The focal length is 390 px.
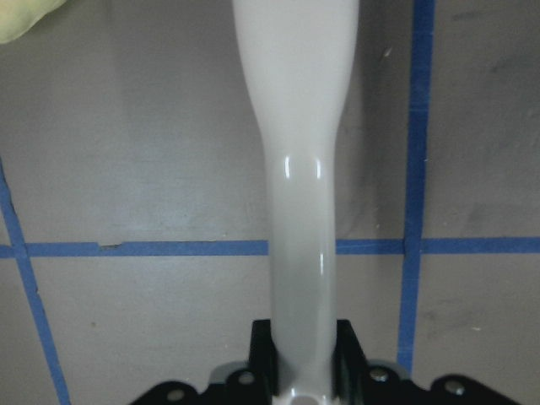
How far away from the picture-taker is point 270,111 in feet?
0.41

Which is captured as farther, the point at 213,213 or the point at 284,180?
the point at 213,213

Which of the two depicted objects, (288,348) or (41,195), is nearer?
(288,348)

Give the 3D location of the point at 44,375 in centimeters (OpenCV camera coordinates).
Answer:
(-16.7, 12.6, 28.7)

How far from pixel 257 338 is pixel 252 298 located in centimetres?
10.6

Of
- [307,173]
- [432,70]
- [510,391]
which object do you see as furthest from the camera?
[510,391]

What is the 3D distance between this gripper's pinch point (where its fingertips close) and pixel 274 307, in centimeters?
3.5

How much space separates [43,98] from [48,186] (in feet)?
0.17

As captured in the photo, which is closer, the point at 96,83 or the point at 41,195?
the point at 96,83

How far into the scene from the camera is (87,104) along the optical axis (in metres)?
0.21

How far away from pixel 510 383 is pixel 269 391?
20.7 cm

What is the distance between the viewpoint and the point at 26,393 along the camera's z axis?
0.968 ft

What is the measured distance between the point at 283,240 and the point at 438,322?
15.9 centimetres

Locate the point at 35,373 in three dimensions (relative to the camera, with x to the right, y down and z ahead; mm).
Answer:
(-174, 125, 287)

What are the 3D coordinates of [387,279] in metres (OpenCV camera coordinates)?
(0.069, 0.045, 0.233)

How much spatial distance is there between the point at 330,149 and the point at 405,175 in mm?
97

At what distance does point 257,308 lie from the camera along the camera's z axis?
9.78 inches

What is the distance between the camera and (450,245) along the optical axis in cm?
22.2

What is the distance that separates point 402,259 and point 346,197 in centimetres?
5.1

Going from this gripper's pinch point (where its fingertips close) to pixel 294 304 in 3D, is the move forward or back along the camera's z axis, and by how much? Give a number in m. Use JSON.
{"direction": "back", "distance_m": 0.029}

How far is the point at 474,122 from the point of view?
198 millimetres

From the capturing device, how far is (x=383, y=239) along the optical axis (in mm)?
224

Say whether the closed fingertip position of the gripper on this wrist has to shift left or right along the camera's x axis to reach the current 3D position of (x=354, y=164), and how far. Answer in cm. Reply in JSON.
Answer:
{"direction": "right", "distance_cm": 3.3}

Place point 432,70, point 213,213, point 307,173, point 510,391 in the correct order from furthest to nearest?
point 510,391, point 213,213, point 432,70, point 307,173

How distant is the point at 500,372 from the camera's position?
24.7cm

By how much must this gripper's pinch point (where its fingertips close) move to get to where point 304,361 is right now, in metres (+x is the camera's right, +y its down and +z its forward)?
(-0.001, -0.004, -0.028)

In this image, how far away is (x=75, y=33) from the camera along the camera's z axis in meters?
0.20
